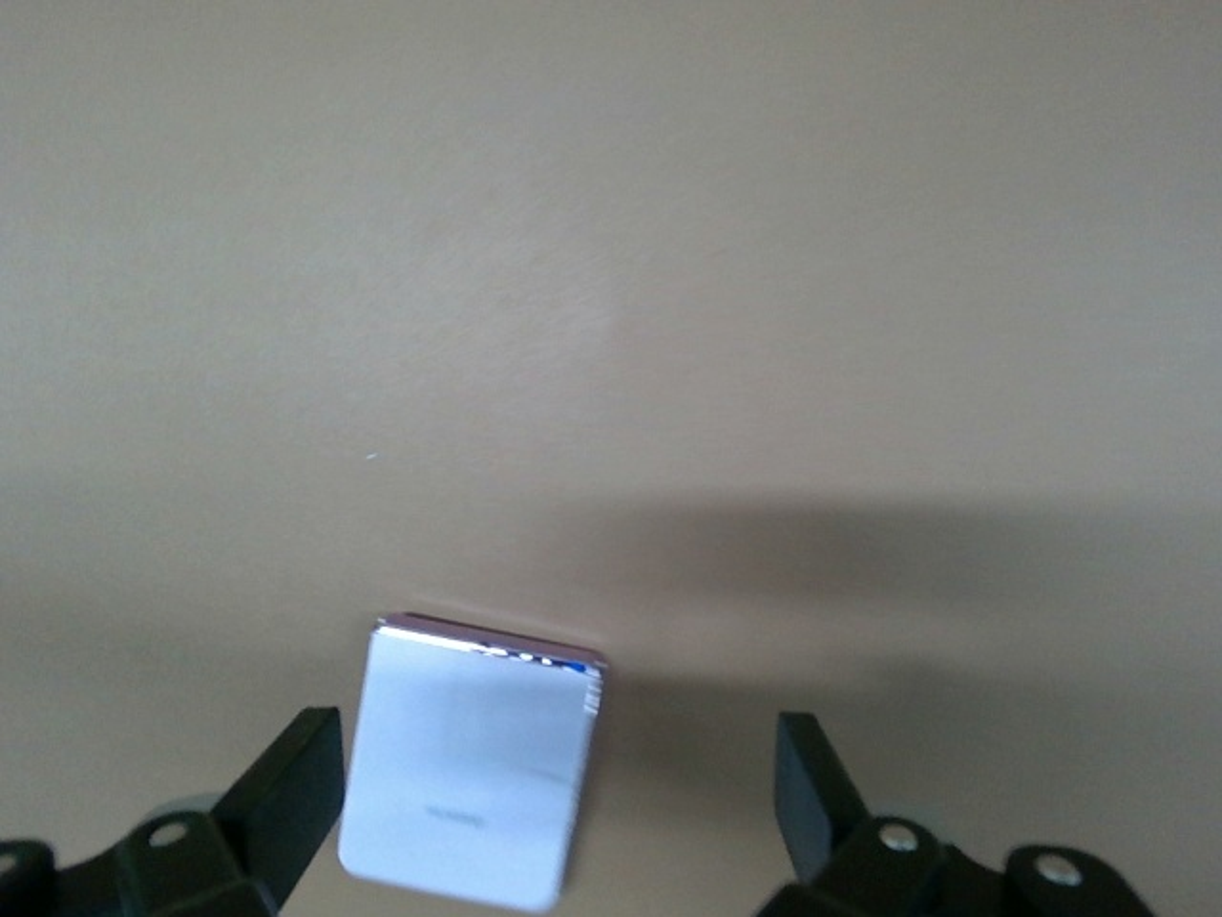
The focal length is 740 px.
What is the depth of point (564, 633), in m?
0.246
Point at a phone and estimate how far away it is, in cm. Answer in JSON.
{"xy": [478, 717], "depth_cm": 23.2}
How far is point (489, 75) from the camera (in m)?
0.236
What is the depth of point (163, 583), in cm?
25.5
